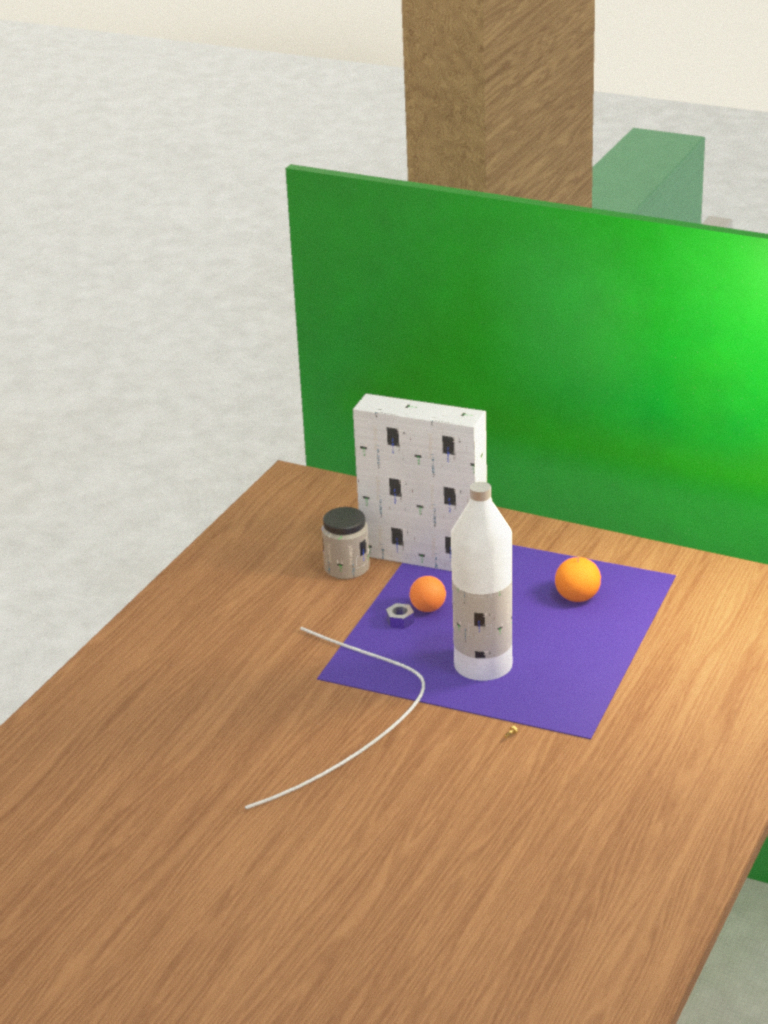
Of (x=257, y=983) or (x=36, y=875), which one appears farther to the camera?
(x=36, y=875)

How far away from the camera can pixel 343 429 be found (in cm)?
359.1

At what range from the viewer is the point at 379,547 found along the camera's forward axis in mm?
3225

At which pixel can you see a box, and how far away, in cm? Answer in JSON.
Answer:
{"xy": [416, 475], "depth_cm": 312.5}

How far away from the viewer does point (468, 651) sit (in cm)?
291.8

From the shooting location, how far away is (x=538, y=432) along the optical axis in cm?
340.1

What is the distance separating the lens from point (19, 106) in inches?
296.94

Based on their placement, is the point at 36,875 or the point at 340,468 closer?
the point at 36,875

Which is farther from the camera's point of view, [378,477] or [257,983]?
[378,477]

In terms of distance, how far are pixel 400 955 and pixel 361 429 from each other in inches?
37.68

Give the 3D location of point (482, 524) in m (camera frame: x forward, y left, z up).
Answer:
(2.815, -0.141, -0.018)

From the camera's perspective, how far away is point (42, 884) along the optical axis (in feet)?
8.508

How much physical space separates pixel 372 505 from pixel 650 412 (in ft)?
1.635

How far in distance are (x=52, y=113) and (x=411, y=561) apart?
4.718m

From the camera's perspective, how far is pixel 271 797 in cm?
271.7

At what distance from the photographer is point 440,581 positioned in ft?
10.130

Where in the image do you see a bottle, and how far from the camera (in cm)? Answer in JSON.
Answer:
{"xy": [482, 588], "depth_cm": 285.2}

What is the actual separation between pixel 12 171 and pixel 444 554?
4227 millimetres

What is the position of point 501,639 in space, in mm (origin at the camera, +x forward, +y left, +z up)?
(2909, -174, -189)
